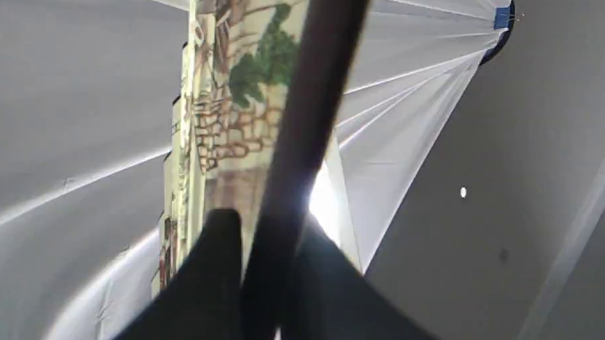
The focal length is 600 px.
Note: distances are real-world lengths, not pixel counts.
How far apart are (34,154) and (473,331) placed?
11.165ft

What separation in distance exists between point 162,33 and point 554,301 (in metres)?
3.291

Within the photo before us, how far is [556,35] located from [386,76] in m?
2.088

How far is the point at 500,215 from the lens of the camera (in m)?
3.755

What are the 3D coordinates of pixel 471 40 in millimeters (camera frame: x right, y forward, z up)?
(420, 1518, 323)

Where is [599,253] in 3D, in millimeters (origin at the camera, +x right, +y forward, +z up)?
(1648, 3595, -456)

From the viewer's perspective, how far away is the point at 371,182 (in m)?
1.784

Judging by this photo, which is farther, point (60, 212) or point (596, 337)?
point (596, 337)

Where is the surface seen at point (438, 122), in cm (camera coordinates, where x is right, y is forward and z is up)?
(37.6, 169.8, 13.5)

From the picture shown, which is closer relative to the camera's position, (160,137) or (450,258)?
(160,137)

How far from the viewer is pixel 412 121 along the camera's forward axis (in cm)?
167.2

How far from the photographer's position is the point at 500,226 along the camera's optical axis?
3784 millimetres

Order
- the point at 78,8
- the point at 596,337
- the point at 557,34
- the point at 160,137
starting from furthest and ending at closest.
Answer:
the point at 596,337 > the point at 557,34 > the point at 160,137 > the point at 78,8

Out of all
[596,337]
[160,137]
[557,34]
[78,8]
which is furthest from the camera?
[596,337]

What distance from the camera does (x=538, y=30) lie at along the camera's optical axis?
3.240m

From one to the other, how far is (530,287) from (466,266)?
37.9 cm

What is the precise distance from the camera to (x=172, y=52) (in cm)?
134.3

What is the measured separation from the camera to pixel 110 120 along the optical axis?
1411mm

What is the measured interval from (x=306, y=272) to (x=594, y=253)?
388.1cm

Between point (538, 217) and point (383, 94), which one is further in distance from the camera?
point (538, 217)

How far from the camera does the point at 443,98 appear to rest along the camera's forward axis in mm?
1643

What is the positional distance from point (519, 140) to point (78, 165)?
2.732 metres

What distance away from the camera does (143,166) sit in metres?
1.517
